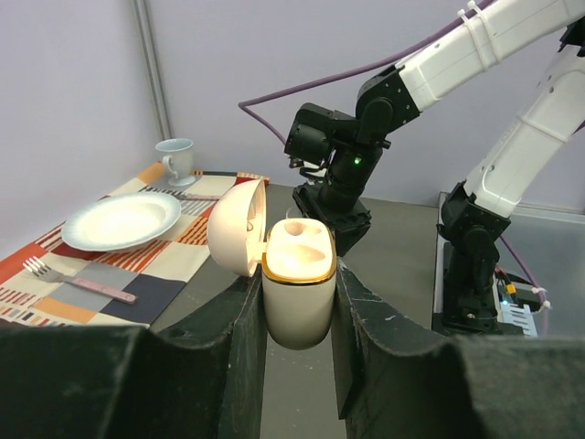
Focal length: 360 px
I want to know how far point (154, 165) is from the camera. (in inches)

I'd estimate 37.2 in.

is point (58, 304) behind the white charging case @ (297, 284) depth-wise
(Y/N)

Y.

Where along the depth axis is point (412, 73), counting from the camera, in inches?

The camera is 15.2 in from point (412, 73).

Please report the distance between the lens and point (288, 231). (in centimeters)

The depth is 12.7 cm.

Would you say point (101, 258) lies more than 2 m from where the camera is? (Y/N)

N.

